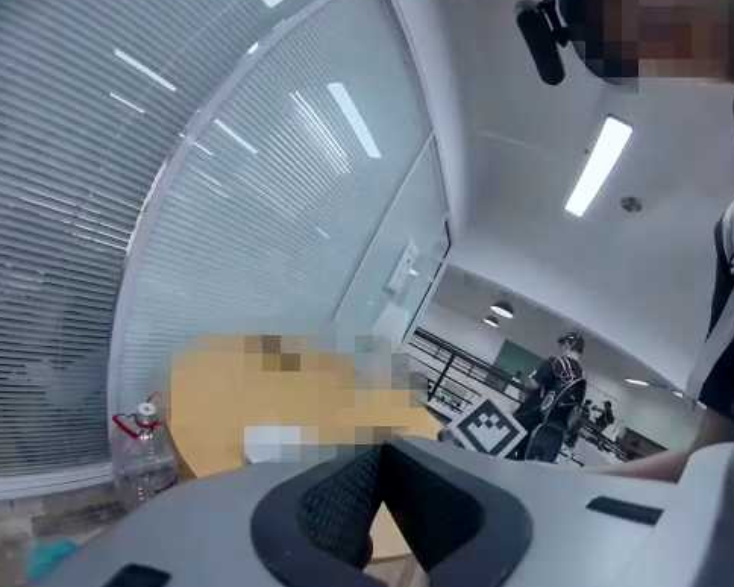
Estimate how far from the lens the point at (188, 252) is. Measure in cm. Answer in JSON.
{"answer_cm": 62.7}
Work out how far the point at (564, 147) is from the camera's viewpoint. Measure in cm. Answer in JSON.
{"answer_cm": 155.0}
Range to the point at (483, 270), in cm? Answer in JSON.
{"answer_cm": 300.1}
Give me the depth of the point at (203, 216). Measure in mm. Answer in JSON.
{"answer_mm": 627}
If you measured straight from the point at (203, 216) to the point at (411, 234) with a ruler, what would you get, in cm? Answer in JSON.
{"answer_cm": 158.5}
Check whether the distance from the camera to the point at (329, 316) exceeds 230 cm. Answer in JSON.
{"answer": false}
